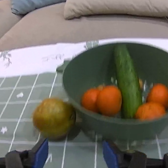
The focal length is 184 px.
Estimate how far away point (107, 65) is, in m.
0.358
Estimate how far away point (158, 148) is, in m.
0.251
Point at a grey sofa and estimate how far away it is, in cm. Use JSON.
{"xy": [103, 22], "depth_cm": 61.9}
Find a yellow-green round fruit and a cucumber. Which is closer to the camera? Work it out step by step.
Yellow-green round fruit: at (54, 118), depth ≈ 25.9 cm
Cucumber: at (127, 81), depth ≈ 28.7 cm
Compare the depths: 25.9 < 28.7
Answer: yellow-green round fruit
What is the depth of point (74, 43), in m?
0.552
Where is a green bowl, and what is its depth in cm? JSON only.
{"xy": [136, 128], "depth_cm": 21.2}
